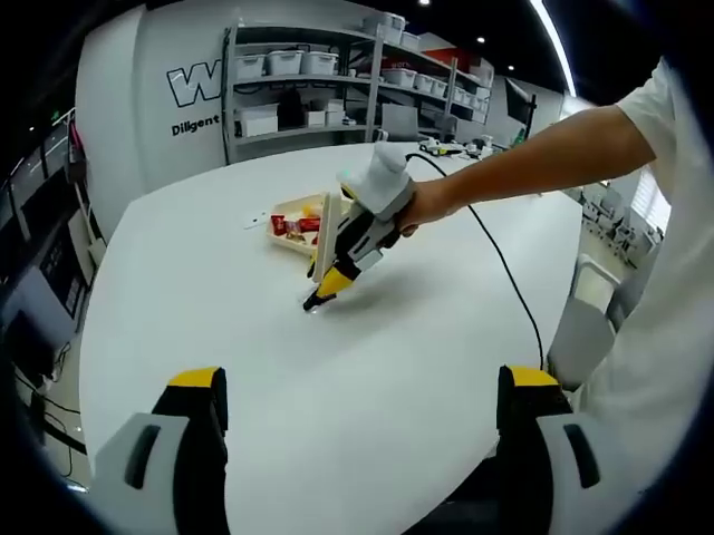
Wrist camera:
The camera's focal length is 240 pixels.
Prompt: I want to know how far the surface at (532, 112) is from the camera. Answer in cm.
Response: about 137.2 cm

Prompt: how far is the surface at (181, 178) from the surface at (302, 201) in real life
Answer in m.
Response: about 2.365 m

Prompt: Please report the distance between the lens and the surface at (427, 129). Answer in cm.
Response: about 292.6 cm

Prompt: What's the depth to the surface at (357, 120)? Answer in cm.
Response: about 246.8 cm

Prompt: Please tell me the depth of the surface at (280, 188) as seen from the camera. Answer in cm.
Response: about 64.8 cm

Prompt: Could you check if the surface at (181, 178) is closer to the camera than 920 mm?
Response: nope

